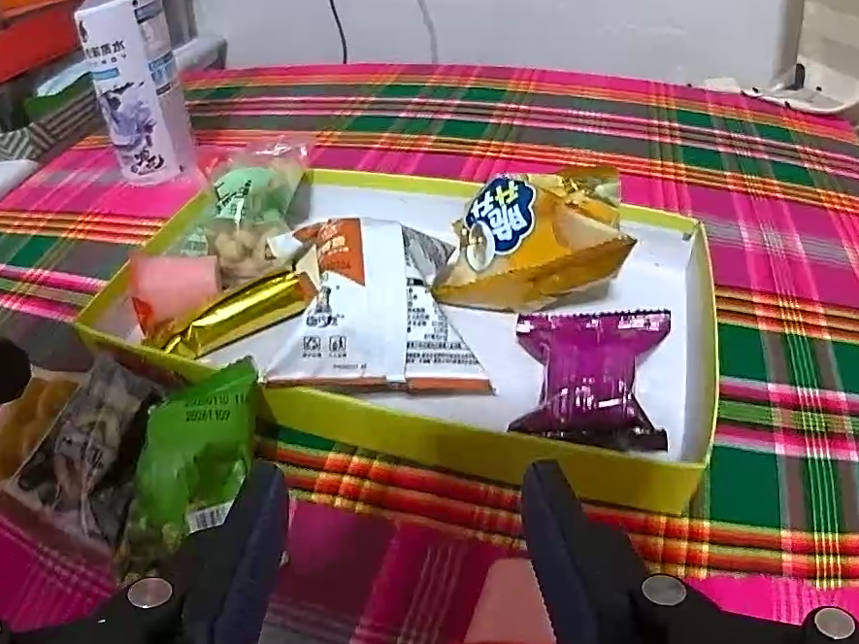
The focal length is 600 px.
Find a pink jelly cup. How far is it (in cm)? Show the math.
Pixel: (170, 283)
Edges: (175, 255), (175, 321)
Apparent size = 321 − 255 = 66 px
Real size ≈ 3.3 cm
Depth = focal length × real size ÷ apparent size = 600 × 3.3 ÷ 66 = 30.0 cm
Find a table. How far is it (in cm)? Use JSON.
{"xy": [840, 360], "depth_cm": 23.8}
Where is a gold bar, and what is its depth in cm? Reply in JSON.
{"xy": [238, 317], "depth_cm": 27.4}
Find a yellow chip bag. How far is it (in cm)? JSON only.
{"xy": [534, 244], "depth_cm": 23.8}
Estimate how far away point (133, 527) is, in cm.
19.1
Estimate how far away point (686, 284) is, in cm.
28.1
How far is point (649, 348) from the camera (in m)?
0.224
